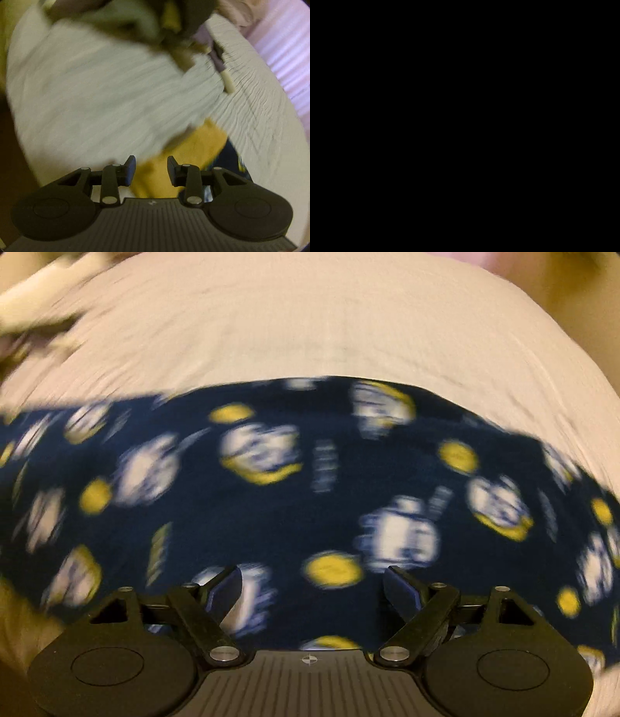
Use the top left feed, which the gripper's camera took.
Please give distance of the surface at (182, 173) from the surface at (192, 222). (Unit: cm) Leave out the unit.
5.1
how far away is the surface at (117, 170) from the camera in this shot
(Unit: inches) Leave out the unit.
3.9
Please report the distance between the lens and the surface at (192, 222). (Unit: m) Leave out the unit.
0.048
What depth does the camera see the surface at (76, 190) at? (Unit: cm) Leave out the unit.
6.4
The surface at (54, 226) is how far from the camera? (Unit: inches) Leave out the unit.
1.5
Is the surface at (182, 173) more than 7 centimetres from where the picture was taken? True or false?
True
